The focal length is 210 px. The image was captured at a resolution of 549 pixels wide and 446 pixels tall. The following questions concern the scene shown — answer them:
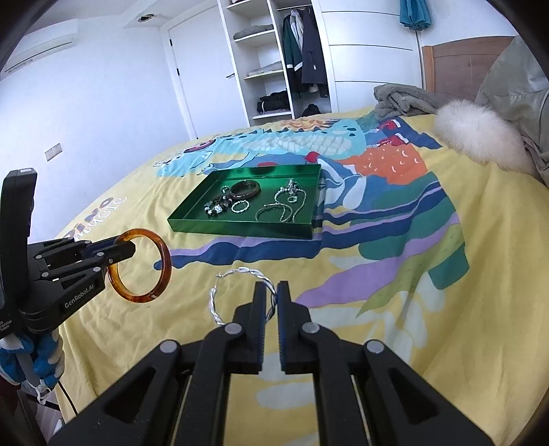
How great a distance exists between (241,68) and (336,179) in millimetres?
1601

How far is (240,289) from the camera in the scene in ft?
0.948

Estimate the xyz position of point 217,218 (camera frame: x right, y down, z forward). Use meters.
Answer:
(-0.116, -0.026, 0.435)

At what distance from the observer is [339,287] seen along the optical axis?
25.2cm

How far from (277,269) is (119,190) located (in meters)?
0.933

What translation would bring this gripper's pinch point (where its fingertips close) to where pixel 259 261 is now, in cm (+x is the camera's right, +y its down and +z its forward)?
(-2.0, 1.1, 19.3)

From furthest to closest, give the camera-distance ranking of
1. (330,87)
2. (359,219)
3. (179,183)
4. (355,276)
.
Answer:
1. (330,87)
2. (179,183)
3. (359,219)
4. (355,276)

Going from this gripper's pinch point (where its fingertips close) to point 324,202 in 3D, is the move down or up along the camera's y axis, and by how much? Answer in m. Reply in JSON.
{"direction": "up", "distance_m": 0.091}

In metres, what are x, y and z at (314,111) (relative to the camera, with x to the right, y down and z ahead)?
(0.371, -1.037, 1.595)

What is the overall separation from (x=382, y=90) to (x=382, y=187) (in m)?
0.619

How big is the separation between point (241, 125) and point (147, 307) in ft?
7.753

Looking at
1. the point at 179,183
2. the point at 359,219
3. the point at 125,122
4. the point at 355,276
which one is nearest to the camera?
the point at 355,276

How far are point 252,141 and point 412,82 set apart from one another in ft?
4.321

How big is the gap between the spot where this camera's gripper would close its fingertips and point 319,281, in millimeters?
154

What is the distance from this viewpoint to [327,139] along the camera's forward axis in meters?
0.675

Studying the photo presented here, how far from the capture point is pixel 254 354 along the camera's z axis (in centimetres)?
6.5

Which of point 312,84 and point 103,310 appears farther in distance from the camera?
point 312,84

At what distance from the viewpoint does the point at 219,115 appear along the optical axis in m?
2.193

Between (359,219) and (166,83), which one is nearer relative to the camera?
(359,219)

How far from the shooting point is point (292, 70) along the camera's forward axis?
1305 millimetres

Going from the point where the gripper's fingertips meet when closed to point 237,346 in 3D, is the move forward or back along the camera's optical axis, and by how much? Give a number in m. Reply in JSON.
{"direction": "back", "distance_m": 0.061}

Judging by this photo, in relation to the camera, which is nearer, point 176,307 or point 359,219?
point 176,307

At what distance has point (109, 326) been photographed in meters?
0.259

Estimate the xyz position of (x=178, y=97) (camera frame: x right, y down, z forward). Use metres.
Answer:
(-1.192, -1.713, 2.114)

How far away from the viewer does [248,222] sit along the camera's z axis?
0.350 m

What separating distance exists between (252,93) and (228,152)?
4.047 ft

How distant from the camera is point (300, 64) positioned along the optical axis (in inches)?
49.10
